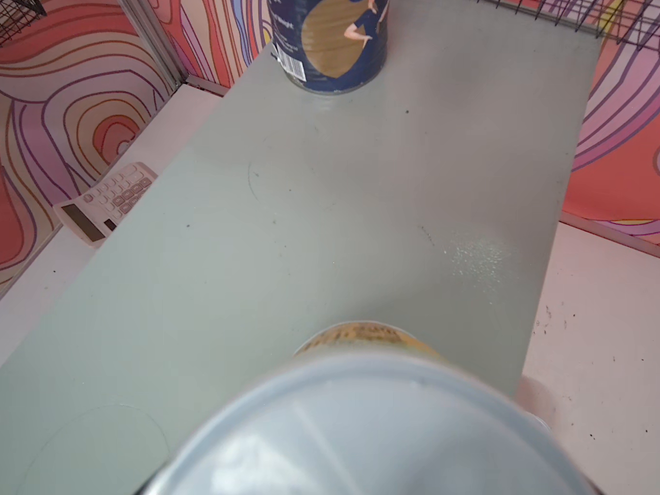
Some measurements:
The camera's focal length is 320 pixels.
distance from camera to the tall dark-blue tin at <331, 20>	0.160 metres
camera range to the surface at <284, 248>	0.170 metres
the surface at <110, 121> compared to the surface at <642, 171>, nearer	the surface at <642, 171>
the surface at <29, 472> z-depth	0.146 metres
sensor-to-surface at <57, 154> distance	0.634 metres
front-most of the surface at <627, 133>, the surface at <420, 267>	the surface at <420, 267>
